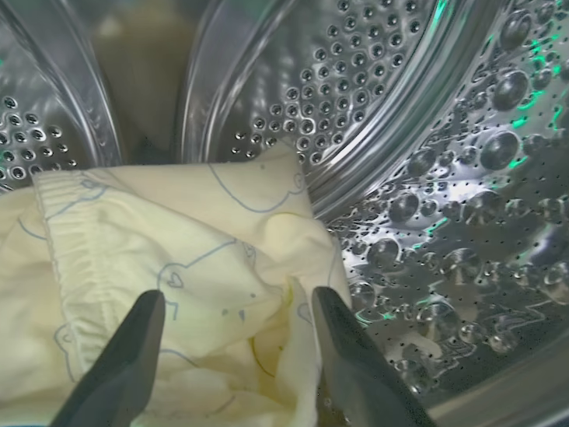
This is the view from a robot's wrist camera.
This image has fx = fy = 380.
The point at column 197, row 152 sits 26 centimeters from the camera.
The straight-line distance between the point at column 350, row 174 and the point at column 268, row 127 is 7 centimeters.
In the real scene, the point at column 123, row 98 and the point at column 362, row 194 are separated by 18 centimeters, point to point.
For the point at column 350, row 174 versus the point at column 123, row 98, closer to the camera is the point at column 123, row 98.
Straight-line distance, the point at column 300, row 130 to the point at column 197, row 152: 7 centimeters.
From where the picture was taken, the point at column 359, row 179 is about 30 centimeters away.
